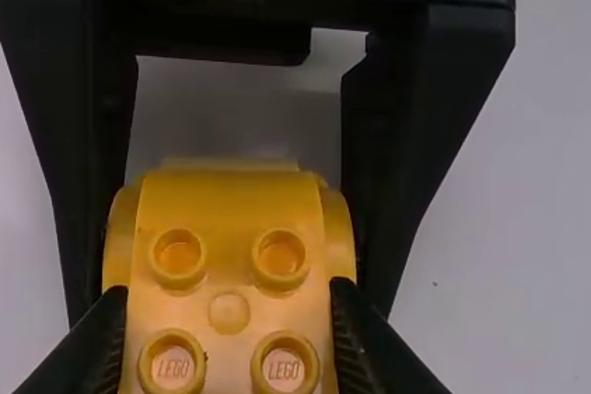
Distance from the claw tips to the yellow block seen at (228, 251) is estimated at 1.5 cm.
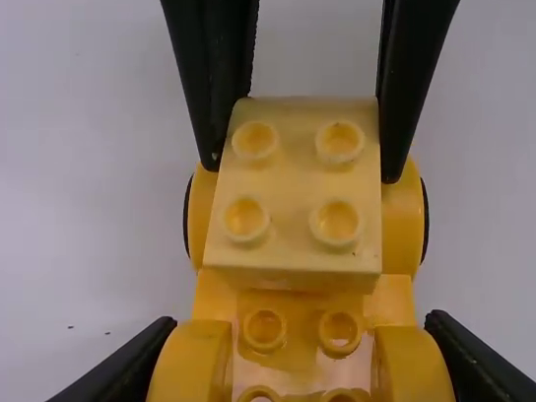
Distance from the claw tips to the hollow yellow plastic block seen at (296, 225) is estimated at 3.5 cm.
